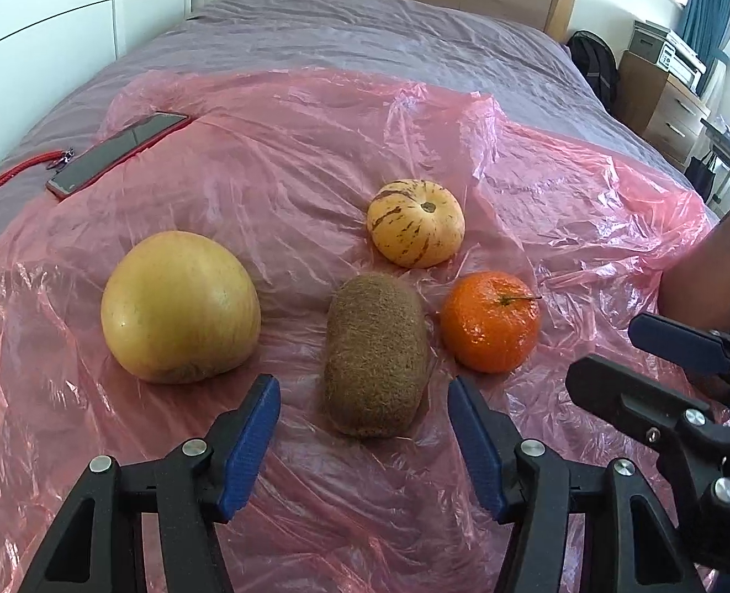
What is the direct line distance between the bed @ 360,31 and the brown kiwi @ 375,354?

86.8cm.

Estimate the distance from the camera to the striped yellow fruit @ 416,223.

16.7cm.

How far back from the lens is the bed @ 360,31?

66.0cm.

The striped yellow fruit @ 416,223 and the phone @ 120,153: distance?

27.9cm.

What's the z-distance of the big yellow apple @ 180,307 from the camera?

10.4cm.

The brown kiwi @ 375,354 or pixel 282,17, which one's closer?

The brown kiwi @ 375,354.

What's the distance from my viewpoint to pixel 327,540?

9.5cm.

